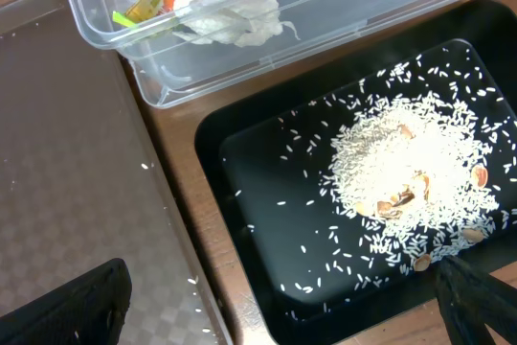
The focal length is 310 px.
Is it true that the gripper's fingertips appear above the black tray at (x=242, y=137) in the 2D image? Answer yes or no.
no
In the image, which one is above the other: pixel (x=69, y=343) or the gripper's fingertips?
the gripper's fingertips
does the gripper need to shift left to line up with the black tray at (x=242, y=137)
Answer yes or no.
yes
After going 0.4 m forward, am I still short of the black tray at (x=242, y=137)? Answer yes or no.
no
